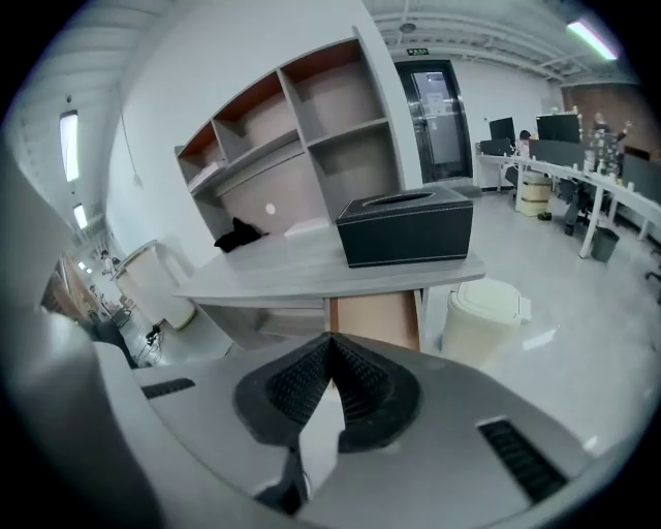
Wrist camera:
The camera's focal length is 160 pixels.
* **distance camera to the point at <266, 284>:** 34.2 cm
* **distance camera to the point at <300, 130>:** 37.9 cm
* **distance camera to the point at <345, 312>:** 35.5 cm
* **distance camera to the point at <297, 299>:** 28.8 cm
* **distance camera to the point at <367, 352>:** 7.9 cm
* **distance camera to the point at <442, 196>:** 20.6 cm
